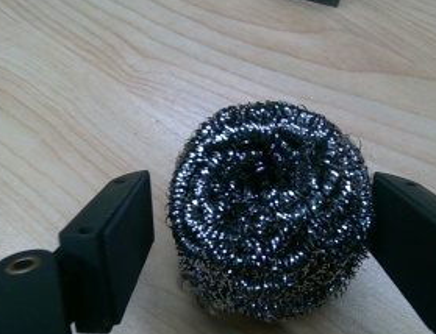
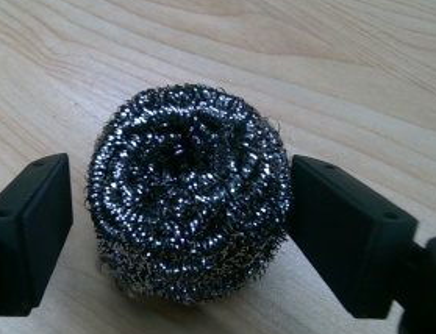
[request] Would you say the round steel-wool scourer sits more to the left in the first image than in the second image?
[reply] no
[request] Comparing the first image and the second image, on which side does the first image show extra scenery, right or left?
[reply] left
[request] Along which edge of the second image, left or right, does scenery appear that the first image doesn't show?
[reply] right
